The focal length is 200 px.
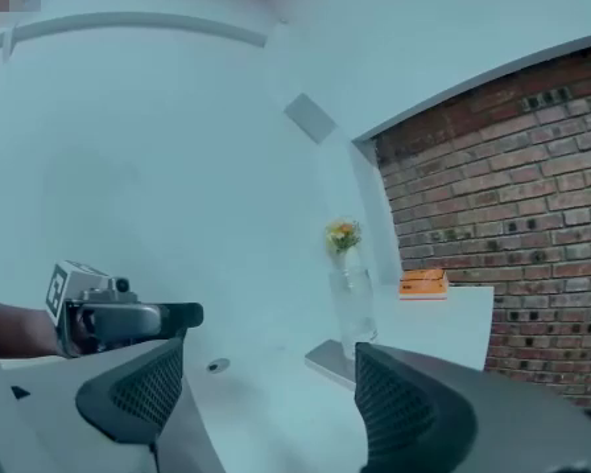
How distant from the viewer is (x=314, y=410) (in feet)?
0.901

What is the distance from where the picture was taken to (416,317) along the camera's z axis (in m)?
0.495

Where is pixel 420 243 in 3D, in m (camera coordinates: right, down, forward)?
(0.566, 0.031, 0.847)

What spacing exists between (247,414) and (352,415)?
18.6 cm

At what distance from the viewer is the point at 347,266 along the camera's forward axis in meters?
0.764

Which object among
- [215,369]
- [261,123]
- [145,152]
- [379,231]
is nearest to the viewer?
[215,369]

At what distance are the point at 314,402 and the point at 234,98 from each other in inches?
38.98

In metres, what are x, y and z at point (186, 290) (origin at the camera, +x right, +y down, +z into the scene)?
(-0.316, 0.158, 0.519)

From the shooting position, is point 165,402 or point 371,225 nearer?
point 165,402

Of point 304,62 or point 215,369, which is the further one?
point 304,62

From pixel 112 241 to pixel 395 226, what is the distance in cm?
110.3

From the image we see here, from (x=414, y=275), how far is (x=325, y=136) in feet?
2.274

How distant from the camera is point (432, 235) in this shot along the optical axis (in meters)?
0.799

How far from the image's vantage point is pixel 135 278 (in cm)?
43.5

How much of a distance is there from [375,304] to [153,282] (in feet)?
2.300

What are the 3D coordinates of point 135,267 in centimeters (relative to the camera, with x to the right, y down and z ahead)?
(-43.6, 8.6, 43.9)

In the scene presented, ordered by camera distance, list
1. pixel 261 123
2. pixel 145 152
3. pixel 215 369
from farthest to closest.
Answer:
pixel 261 123 → pixel 145 152 → pixel 215 369

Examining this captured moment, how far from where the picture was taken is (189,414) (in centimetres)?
28.1

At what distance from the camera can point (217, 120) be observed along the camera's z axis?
0.643 meters

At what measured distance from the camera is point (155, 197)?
1.626 feet

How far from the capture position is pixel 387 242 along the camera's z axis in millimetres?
900

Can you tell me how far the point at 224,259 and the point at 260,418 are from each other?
44.6 cm
